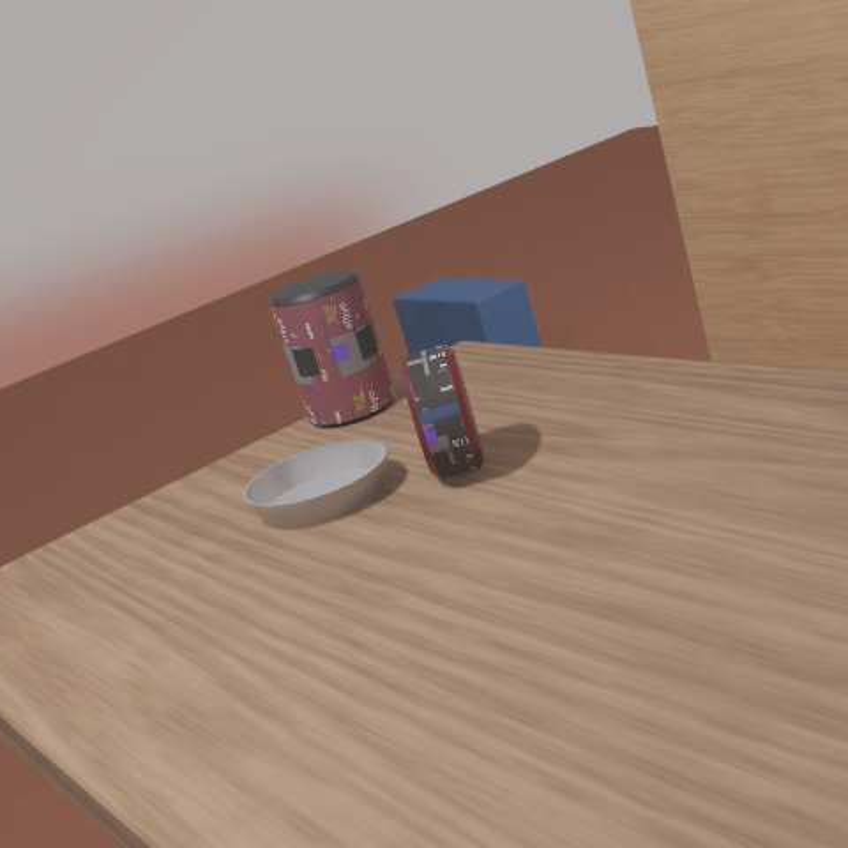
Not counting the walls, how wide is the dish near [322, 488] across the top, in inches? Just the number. 3.9
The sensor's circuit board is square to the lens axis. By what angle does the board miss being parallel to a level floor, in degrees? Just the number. 72
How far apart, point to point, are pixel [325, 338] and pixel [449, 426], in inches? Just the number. 8.8
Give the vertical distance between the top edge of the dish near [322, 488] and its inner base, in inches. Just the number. 0.7
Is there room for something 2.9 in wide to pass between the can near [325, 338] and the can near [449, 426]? yep
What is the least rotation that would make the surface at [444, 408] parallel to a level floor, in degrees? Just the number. 70
